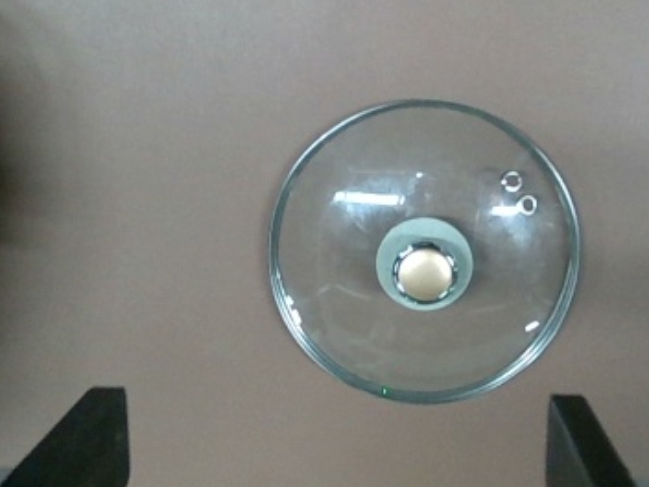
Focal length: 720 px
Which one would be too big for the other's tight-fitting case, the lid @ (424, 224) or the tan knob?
The lid
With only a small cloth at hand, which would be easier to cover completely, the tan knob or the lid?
The tan knob
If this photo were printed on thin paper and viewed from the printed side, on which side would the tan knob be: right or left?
Right
